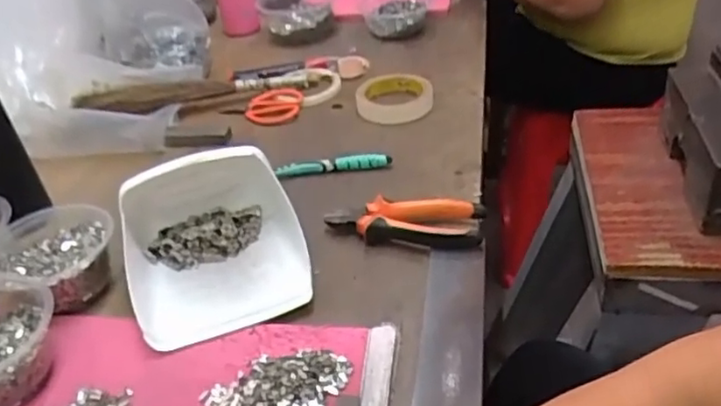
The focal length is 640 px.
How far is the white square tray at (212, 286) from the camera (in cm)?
57.6
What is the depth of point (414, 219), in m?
0.60
